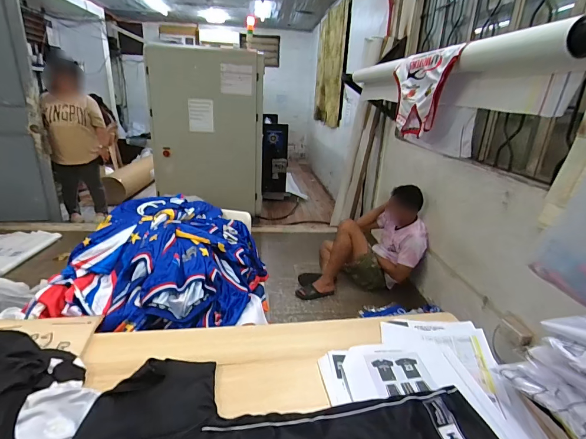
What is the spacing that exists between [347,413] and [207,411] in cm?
22.9

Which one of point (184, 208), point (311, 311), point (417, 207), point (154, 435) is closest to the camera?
point (154, 435)

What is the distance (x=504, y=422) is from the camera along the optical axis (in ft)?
1.84

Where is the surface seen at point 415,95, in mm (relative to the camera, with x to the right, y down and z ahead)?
(530, -536, 1448)

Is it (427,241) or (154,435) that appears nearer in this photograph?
(154,435)

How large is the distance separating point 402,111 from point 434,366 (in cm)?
122.4

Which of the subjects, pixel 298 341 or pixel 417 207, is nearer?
pixel 298 341

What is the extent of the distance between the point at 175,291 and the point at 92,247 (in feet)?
1.03

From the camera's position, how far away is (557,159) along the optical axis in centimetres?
128.5

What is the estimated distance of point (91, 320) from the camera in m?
0.71

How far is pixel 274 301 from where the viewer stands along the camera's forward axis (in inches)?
82.51

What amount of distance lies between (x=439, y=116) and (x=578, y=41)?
57.9 centimetres

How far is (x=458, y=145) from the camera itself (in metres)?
1.30

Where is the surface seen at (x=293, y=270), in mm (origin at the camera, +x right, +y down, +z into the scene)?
(2, 381, 2472)

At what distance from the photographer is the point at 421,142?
154.2 centimetres

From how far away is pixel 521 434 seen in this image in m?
0.55

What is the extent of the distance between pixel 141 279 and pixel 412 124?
4.123ft

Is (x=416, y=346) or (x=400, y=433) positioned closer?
(x=400, y=433)

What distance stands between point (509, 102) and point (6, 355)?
1373mm

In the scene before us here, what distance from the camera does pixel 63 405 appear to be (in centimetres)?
51.4

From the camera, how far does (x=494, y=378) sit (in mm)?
622

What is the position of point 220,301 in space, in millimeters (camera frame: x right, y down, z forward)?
(-188, 213, 858)

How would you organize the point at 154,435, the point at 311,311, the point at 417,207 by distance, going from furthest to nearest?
the point at 417,207 > the point at 311,311 > the point at 154,435
